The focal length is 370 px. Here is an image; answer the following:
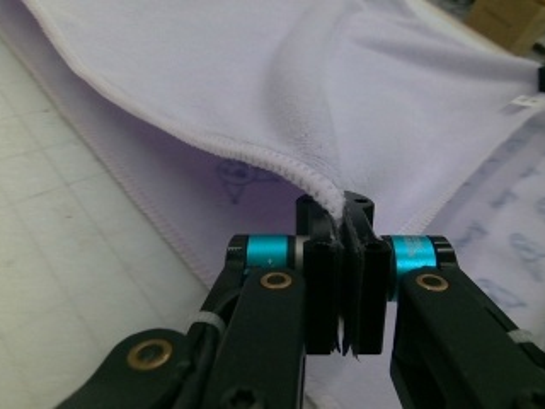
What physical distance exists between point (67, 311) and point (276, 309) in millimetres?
93

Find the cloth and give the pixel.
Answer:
(309, 84)

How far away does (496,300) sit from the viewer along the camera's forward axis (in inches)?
6.64

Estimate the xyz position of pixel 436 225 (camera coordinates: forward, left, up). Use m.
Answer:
(0.192, -0.088, -0.011)

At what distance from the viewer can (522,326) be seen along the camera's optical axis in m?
0.164

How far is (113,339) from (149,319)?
0.012m

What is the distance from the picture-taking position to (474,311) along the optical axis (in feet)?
0.201

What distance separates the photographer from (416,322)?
0.212 ft

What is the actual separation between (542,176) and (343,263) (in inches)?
9.84

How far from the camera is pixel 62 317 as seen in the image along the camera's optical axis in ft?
0.403

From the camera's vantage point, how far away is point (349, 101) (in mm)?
239

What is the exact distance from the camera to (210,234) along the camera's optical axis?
0.157 m

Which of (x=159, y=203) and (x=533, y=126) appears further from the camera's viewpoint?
(x=533, y=126)

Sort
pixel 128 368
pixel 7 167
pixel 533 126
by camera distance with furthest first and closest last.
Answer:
pixel 533 126 → pixel 7 167 → pixel 128 368

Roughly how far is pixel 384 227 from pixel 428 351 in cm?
12.0

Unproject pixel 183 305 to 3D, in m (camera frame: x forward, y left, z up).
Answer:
(0.135, 0.032, -0.036)

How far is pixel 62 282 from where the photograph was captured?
13.0cm

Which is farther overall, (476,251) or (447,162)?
(447,162)
